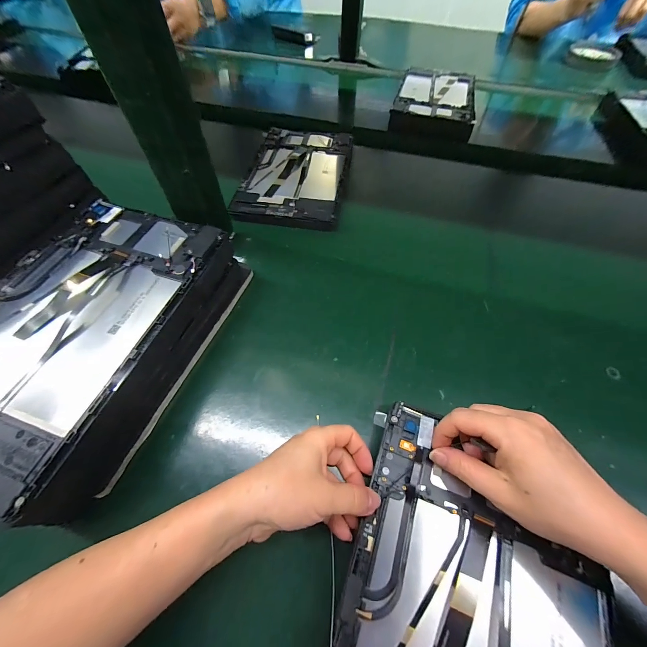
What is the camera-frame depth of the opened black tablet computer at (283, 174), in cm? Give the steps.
Edges: (233, 195), (341, 207)
Physical span across the line of sight ≈ 17.0 cm
Span in the image = √((341 - 233)² + (207 - 195)²) = 109 px
Focal length ≈ 280 px
Distance = focal length × physical span / span in the image = 280 × 17.0 / 109 = 43.7 cm
